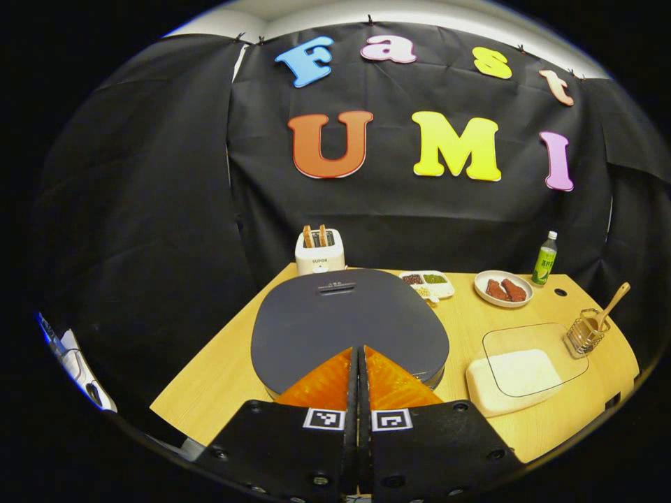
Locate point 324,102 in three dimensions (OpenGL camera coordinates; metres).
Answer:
(-0.065, 0.633, -0.657)

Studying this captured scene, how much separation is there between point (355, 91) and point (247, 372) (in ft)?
3.238

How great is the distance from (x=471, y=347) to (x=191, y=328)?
38.19 inches

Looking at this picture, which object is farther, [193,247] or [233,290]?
[233,290]

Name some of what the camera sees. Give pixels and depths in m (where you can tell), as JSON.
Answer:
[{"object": "white toaster", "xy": [319, 253], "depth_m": 0.554}, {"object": "small bean tray", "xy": [430, 281], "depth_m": 0.628}, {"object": "wooden table", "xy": [215, 380], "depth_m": 0.304}, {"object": "green bottle", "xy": [544, 249], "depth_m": 0.449}, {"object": "dark rice cooker", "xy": [347, 318], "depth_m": 0.213}, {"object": "holder", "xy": [583, 337]}]

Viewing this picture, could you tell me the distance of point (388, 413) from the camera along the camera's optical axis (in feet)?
0.200

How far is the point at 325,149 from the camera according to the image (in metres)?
0.725

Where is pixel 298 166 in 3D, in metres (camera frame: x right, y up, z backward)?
(-0.145, 0.356, -0.768)

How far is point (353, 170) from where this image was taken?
28.80 inches

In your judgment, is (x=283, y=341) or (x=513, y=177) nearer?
(x=283, y=341)

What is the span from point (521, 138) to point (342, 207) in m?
0.776

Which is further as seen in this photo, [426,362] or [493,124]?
[493,124]

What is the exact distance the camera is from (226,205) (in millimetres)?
836

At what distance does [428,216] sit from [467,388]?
62.9cm

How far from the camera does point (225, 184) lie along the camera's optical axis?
81.1 centimetres

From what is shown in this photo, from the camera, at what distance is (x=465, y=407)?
5.4cm

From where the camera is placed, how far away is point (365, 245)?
81.6 cm

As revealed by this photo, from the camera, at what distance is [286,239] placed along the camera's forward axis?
0.892m
